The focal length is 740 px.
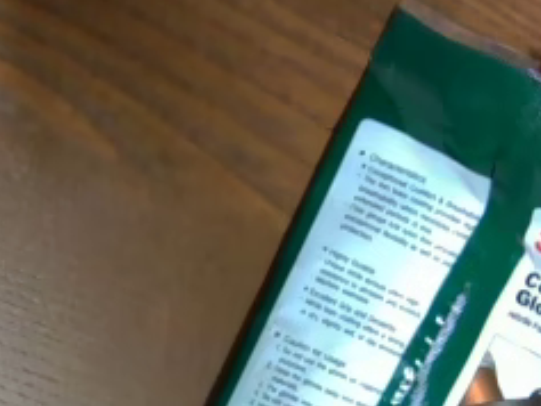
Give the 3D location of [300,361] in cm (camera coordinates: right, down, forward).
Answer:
(0.9, 5.5, 26.1)

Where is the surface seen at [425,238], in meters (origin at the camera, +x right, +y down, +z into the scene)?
(0.051, 0.013, 0.269)

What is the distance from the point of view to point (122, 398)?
25.4 centimetres

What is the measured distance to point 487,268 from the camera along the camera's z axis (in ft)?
0.900

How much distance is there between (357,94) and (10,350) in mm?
149

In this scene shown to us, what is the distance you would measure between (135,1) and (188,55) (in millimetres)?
25

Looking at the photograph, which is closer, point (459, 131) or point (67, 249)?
point (67, 249)

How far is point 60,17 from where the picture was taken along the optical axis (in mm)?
240

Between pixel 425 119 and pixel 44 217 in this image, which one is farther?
pixel 425 119

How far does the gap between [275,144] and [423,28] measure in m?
0.065

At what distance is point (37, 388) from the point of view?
0.802 ft

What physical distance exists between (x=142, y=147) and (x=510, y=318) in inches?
5.56

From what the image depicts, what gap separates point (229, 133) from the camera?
260 mm

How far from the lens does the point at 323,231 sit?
262 mm

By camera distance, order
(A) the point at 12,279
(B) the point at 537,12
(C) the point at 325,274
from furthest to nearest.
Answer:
1. (B) the point at 537,12
2. (C) the point at 325,274
3. (A) the point at 12,279

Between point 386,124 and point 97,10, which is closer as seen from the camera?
point 97,10

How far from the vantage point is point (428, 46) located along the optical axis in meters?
0.277

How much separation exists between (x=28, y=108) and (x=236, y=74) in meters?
0.071

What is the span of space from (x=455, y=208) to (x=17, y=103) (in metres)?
0.153

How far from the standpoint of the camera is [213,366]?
262 millimetres

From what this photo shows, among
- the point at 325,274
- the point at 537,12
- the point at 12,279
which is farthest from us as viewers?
the point at 537,12

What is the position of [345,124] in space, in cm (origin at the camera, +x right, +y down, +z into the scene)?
(2.4, -2.7, 26.8)

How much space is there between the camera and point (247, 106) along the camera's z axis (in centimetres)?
26.1
